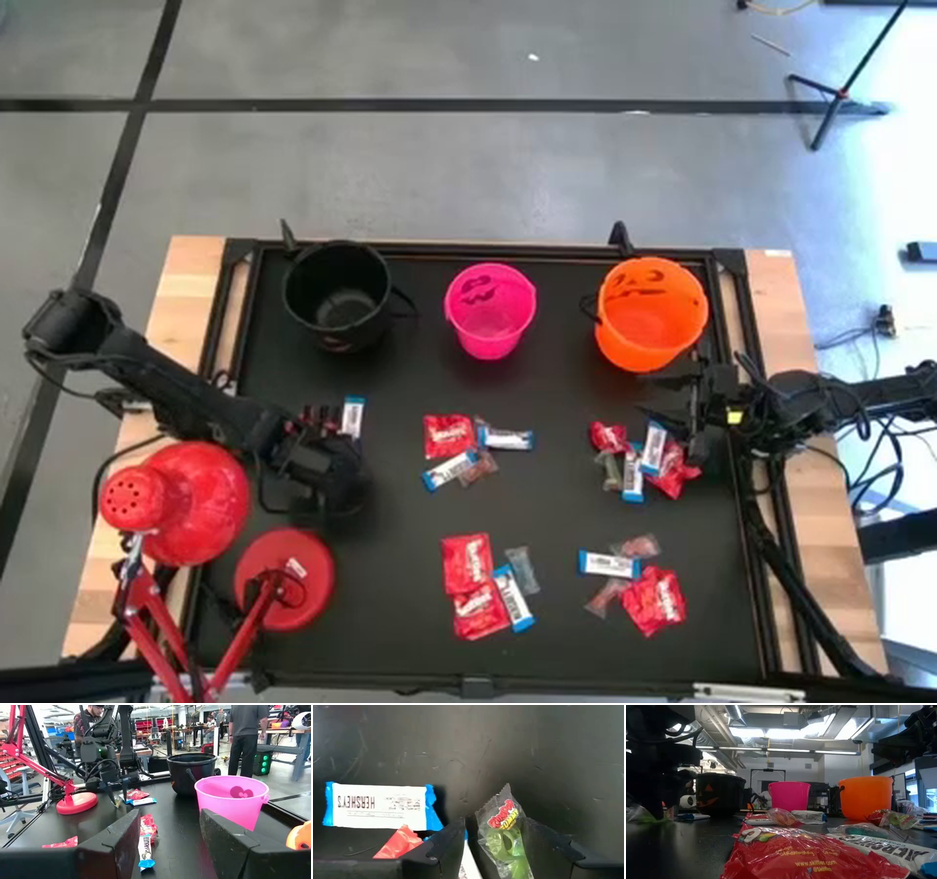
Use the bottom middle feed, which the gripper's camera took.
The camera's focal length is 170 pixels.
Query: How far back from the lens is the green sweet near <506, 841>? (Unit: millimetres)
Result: 110 millimetres
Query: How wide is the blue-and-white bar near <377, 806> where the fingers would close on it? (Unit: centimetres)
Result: 3.2 centimetres
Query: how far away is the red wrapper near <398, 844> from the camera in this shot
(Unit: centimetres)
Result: 12.1 centimetres
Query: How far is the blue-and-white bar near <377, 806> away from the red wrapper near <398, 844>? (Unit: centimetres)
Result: 3.3 centimetres
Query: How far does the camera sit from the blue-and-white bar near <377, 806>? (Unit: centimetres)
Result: 12.7 centimetres
